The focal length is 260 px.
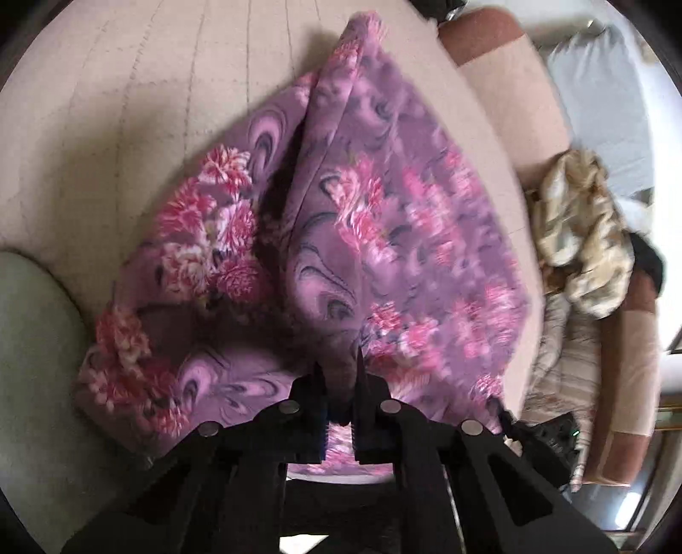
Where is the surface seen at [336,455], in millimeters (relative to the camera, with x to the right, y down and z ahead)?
(-2, 106, 140)

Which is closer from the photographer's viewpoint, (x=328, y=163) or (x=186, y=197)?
(x=186, y=197)

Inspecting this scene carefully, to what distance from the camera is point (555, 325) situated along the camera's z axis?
0.593 metres

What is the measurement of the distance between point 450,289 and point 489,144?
358 mm

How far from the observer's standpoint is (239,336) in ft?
0.360

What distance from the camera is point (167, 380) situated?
0.086 m

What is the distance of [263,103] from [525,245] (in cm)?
58.0

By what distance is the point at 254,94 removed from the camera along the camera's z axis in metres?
0.113

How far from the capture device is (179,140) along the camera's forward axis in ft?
0.305

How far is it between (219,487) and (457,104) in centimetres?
44.7

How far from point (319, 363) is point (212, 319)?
0.165 feet

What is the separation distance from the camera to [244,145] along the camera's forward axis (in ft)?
0.335

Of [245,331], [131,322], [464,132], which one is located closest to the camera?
[131,322]

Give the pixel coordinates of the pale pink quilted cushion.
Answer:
(128, 107)

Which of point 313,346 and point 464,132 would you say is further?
point 464,132

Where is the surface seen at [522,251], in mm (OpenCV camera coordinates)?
(382, -73, 453)

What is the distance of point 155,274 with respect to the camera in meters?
0.087

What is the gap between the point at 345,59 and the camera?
117 millimetres
